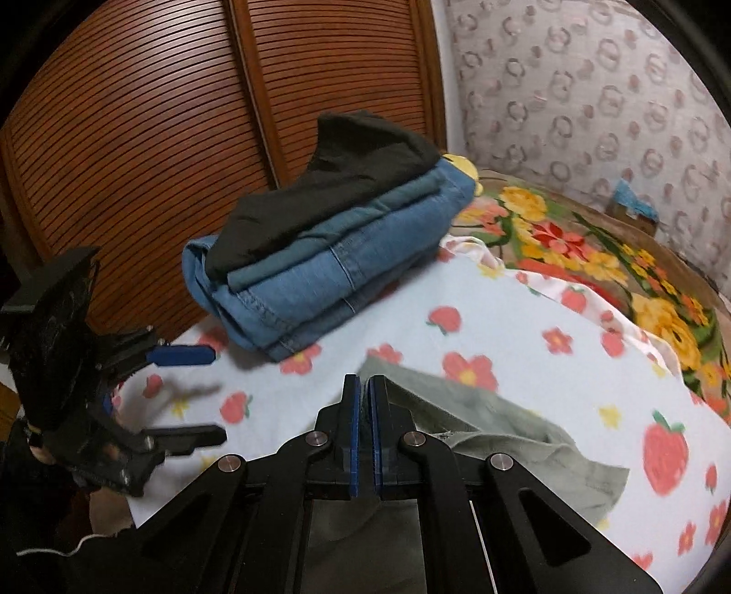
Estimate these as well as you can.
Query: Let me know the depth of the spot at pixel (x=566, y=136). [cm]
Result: 123.1 centimetres
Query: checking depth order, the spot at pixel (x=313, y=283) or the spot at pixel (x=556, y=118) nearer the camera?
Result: the spot at pixel (x=313, y=283)
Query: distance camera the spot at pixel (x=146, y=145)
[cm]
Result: 43.3 centimetres
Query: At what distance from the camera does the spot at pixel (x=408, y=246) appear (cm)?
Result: 30.9 centimetres
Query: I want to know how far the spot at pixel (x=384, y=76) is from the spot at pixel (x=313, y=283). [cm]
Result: 90.9 centimetres
